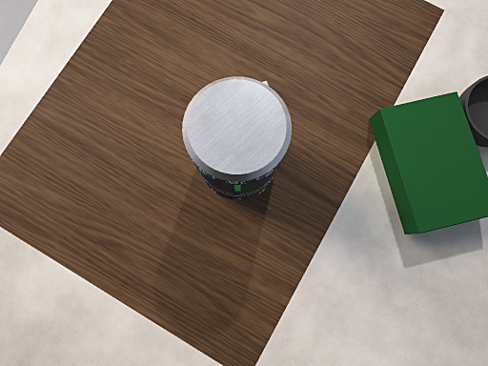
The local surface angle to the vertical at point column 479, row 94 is 90 degrees.
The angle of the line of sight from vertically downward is 10 degrees.
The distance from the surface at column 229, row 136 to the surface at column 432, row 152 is 19.7 centimetres.
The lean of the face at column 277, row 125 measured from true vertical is 90 degrees.
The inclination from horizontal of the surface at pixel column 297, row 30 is 0 degrees.
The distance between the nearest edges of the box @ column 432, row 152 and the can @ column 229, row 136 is 9.9 centimetres.
